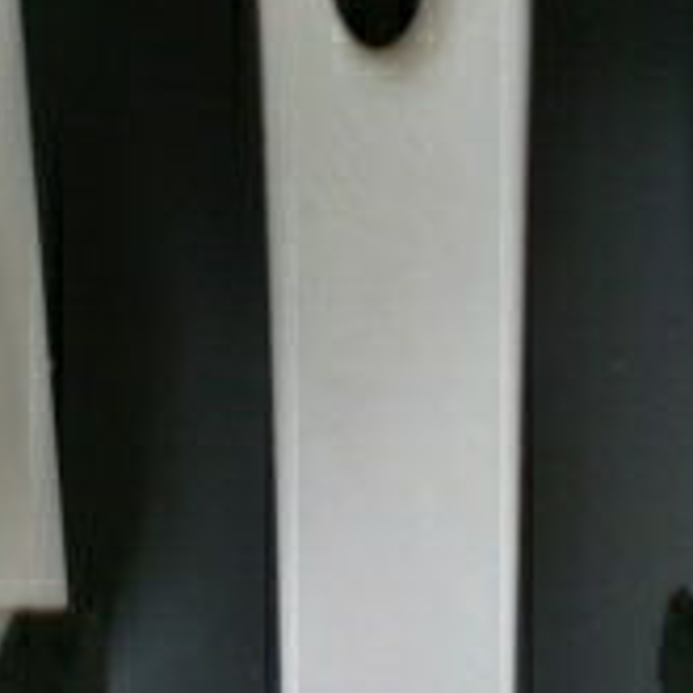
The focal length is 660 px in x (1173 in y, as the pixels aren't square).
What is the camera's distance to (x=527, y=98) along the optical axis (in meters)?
0.108

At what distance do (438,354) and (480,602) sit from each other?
20mm

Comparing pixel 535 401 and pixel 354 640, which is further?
pixel 535 401

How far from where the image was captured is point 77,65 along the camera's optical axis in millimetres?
106

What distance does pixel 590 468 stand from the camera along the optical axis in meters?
0.119

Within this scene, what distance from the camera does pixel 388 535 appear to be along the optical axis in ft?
0.291

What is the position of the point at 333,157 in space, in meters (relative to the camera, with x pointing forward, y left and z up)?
(0.081, 0.002, 0.013)

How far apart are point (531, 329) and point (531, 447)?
0.040 feet

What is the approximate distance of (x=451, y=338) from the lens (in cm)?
8.5

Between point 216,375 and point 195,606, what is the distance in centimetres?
2.5

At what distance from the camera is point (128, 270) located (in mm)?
111

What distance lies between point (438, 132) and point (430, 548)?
0.031m

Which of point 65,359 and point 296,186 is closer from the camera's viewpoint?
point 296,186

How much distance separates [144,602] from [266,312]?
0.038m

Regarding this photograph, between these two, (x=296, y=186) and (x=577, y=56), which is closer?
(x=296, y=186)

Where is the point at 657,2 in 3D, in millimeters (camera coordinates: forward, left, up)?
(106, -50, 31)

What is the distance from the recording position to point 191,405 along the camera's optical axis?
0.379 feet

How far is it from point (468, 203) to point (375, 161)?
0.039ft

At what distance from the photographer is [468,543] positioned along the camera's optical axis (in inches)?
3.51

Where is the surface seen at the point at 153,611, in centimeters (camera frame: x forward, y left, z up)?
(12.2, 3.5, -2.7)

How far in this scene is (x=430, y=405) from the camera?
8.6 cm
